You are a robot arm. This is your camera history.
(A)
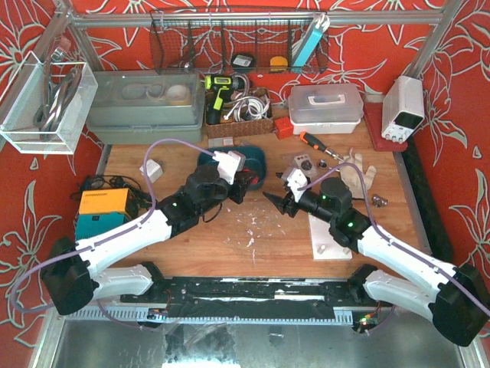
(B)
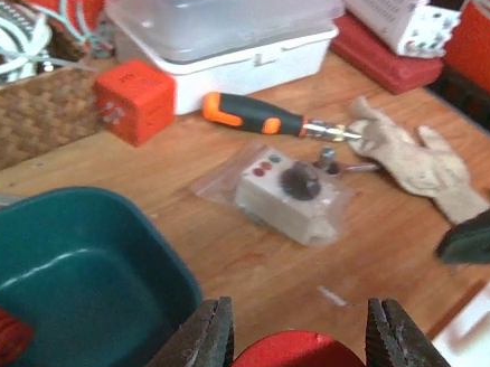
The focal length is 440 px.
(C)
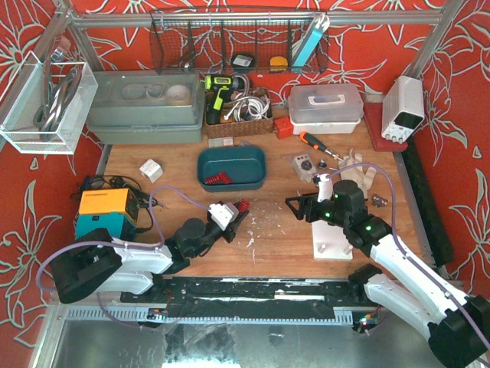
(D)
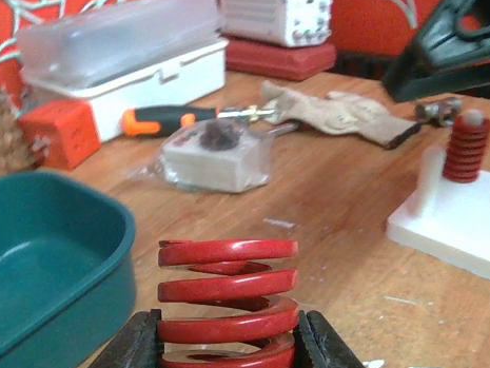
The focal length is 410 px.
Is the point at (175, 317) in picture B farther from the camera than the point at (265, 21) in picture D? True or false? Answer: false
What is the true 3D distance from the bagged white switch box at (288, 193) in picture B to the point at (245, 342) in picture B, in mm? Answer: 131 mm
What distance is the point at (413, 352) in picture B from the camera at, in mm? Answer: 65 mm
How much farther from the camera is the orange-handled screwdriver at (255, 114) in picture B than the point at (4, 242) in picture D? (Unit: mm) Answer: 171 mm
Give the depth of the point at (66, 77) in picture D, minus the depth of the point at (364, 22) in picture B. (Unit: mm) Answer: -200 mm
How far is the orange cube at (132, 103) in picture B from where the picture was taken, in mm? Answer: 429 mm
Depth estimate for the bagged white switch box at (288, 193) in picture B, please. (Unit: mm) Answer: 397 mm
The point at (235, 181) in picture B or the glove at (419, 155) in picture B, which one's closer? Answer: the point at (235, 181) in picture B
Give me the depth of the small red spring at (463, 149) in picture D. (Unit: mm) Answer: 346 mm
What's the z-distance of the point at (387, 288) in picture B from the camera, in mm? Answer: 389 mm
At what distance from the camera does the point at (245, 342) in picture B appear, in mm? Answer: 340 mm
